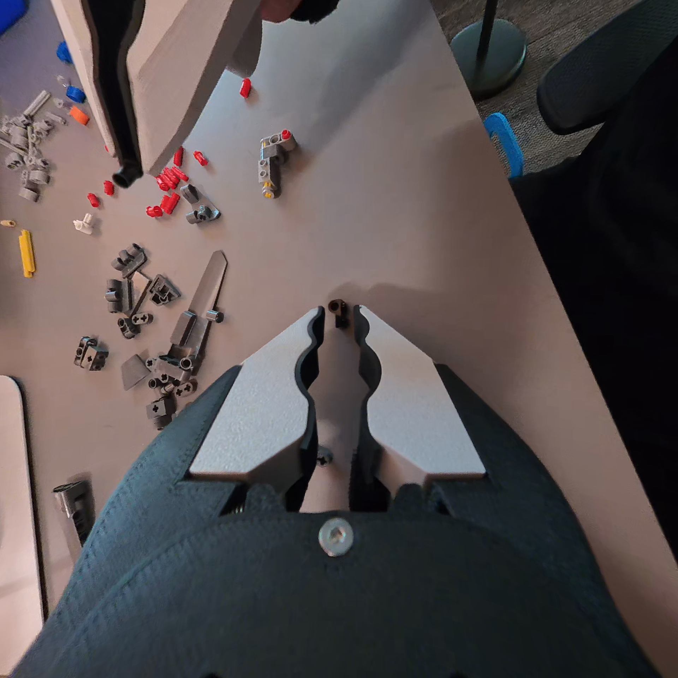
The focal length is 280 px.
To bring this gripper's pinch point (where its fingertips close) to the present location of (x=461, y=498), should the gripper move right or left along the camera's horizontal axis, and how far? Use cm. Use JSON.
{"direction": "right", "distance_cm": 2.5}

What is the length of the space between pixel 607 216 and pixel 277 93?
0.227m

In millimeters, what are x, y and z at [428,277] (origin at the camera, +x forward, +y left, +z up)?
(154, -48, 33)

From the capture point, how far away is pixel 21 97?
10.75 inches

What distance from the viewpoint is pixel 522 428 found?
0.444 feet

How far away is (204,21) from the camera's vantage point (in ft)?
0.243

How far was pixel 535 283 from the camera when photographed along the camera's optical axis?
0.455 feet

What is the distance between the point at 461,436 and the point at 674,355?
0.172 meters

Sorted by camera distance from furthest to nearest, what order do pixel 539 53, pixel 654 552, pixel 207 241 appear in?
1. pixel 539 53
2. pixel 207 241
3. pixel 654 552

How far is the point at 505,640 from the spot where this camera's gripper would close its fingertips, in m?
0.128

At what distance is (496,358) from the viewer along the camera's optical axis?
0.141 meters

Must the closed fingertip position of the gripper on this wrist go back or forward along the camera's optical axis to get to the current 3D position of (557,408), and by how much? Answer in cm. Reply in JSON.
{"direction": "back", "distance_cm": 2.0}

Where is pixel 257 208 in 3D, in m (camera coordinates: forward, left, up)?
(0.188, 0.053, 0.086)

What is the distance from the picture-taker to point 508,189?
14.6 cm

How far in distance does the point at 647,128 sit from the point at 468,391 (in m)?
0.205

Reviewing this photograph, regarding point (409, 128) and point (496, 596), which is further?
point (409, 128)

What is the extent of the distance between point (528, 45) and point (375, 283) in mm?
1230

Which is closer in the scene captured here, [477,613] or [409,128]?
[477,613]

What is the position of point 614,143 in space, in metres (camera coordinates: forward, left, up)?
(0.182, -0.177, 0.125)

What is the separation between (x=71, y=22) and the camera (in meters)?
0.073

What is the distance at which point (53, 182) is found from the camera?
0.249 m

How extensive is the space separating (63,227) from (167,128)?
241 millimetres

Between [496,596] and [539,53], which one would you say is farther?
[539,53]

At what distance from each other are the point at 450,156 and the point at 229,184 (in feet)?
0.467

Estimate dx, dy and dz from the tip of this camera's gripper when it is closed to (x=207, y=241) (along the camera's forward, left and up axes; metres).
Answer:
(0.046, 0.091, 0.052)

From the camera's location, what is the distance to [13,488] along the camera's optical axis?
0.749ft

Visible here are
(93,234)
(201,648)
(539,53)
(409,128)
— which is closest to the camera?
(201,648)
